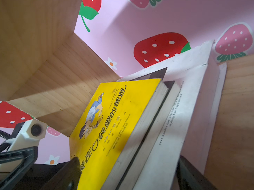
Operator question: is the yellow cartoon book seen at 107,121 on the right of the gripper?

no

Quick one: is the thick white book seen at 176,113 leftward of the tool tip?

no

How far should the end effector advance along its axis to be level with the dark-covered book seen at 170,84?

5.4 centimetres more.

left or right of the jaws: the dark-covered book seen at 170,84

Right, that's it.

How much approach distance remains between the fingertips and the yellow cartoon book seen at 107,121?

It's 7.0 centimetres.

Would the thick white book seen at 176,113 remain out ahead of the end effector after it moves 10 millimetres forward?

yes

